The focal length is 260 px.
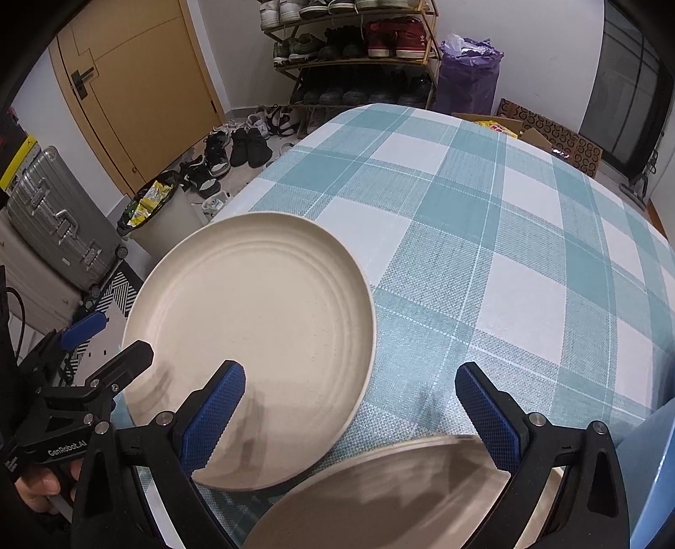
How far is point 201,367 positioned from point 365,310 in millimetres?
125

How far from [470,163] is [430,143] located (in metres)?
0.059

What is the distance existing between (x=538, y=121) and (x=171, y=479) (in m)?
1.215

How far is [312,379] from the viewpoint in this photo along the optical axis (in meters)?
0.152

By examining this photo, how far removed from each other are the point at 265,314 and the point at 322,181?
5.93 inches

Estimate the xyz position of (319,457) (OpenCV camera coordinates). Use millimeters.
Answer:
(-15, 80, 107)

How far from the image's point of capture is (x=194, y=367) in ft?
0.523

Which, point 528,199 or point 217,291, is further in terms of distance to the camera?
point 528,199

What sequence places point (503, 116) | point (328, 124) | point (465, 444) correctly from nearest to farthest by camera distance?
point (465, 444) < point (328, 124) < point (503, 116)

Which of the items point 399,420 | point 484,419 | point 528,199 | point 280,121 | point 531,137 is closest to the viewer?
point 484,419

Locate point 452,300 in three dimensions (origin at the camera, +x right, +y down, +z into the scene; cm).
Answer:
(7.2, 0.5, 17.0)

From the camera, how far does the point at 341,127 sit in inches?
12.22

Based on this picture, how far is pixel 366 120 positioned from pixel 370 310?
31.3 centimetres

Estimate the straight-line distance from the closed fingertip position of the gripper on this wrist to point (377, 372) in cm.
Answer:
3.1

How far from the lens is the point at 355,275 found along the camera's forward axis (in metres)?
0.158

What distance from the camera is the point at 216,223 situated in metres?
0.191

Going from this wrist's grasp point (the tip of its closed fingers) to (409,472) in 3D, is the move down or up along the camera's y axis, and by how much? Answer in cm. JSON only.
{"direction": "down", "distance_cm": 5.7}

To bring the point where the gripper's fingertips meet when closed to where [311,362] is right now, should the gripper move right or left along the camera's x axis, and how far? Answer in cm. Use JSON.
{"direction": "left", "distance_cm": 2.5}

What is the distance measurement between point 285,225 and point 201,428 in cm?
15.5

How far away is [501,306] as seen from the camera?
164mm

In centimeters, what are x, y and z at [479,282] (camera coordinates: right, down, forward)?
(9.6, -0.8, 17.6)

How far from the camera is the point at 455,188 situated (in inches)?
8.95

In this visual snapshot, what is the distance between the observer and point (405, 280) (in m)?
0.182

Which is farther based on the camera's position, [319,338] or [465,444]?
[319,338]

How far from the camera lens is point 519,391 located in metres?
0.134

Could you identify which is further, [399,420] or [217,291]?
[217,291]

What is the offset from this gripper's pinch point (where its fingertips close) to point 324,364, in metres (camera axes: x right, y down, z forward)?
(-0.016, 0.008, 0.025)
